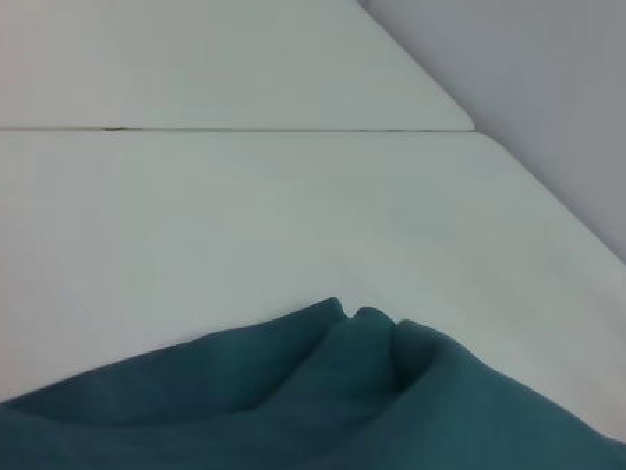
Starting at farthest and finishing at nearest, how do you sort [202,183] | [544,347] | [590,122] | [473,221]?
[590,122] → [473,221] → [544,347] → [202,183]

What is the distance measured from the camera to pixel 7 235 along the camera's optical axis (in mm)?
342

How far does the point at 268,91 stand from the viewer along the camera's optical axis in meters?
0.603

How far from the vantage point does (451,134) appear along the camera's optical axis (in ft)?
2.513

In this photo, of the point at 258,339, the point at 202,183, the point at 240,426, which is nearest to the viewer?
the point at 240,426

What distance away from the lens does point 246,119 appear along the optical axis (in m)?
0.548

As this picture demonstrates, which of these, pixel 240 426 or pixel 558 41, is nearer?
pixel 240 426

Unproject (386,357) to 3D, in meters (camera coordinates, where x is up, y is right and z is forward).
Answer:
(-0.059, 0.035, 0.412)

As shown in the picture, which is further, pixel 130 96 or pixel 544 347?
pixel 544 347

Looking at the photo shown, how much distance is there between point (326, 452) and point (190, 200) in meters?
0.163

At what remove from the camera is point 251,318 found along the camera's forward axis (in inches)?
15.64

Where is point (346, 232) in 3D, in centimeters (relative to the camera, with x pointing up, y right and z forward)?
(0.2, 2.0, 51.5)

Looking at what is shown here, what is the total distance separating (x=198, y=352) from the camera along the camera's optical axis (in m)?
0.352

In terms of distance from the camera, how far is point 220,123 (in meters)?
0.524

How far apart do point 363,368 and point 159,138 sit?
173 mm

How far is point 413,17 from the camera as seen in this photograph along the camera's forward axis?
878mm

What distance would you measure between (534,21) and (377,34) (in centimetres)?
15.2

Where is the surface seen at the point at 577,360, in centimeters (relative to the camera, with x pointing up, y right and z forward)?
(-8.2, 17.3, 57.2)

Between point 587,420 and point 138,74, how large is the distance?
0.338m

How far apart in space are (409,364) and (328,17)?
1.605ft

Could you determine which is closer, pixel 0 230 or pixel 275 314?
pixel 0 230

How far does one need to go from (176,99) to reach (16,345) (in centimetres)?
24.3

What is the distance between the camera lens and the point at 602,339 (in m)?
0.621
